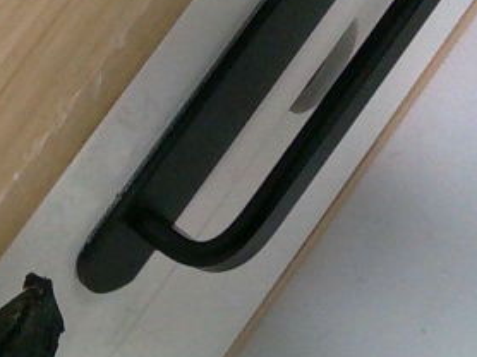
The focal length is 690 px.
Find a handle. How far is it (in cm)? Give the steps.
Location: (139, 229)
Endpoints: (264, 3), (378, 86)
Size in pixels = √((378 − 264)² + (86 − 3)²) = 141 px
True size ≈ 3.8 cm
Depth = focal length × true size / size in pixels = 690 × 3.8 / 141 = 18.6 cm
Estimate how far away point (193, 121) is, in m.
0.183
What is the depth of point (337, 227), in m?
0.342
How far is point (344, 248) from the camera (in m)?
0.338
